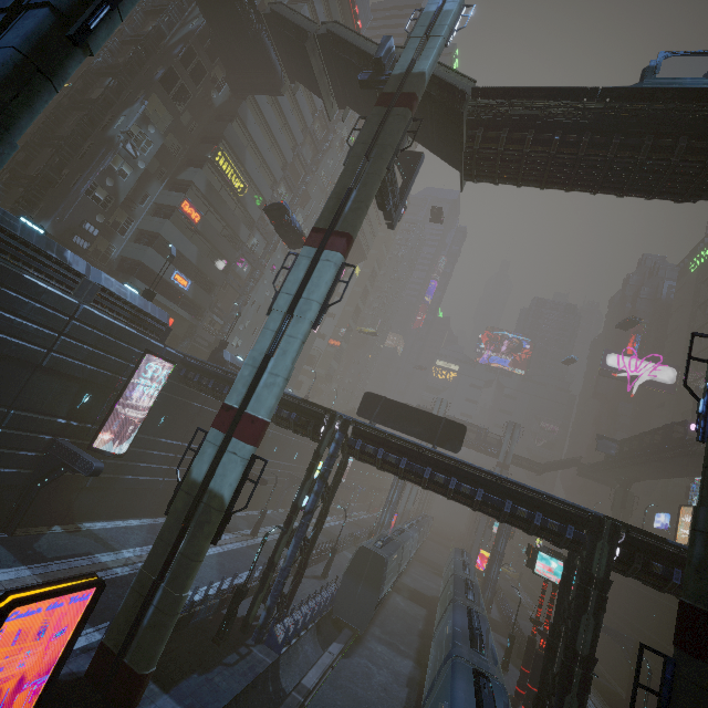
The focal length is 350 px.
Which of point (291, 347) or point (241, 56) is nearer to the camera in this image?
point (291, 347)

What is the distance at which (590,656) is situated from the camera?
14.4m

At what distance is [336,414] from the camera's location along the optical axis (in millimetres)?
20938

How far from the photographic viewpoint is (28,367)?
684 inches

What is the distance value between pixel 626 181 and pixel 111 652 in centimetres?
2983

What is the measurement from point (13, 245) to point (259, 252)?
3342cm

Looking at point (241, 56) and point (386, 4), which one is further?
point (386, 4)

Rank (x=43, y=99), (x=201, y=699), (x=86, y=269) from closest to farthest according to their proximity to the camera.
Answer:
(x=43, y=99) → (x=201, y=699) → (x=86, y=269)

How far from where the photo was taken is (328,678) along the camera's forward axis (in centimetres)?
1925

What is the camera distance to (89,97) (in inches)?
1230

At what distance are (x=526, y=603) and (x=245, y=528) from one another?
4638cm

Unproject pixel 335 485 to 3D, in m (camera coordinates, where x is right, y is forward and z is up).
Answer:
(-1.14, 22.06, -8.17)

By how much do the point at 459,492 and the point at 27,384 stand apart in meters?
22.3

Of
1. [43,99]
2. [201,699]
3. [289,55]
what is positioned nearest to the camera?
[43,99]

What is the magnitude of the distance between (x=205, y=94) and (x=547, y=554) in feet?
158

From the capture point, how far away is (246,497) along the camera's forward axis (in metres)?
38.8

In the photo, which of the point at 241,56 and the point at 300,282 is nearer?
the point at 300,282

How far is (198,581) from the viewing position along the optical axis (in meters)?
21.2

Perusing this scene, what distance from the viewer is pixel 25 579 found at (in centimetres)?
1548

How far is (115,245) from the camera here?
31250mm

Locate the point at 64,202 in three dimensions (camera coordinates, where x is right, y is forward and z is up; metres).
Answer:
(-21.18, 25.92, 11.06)

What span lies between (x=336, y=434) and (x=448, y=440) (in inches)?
329

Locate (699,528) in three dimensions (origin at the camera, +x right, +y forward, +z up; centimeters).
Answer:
(913, 935, -460)
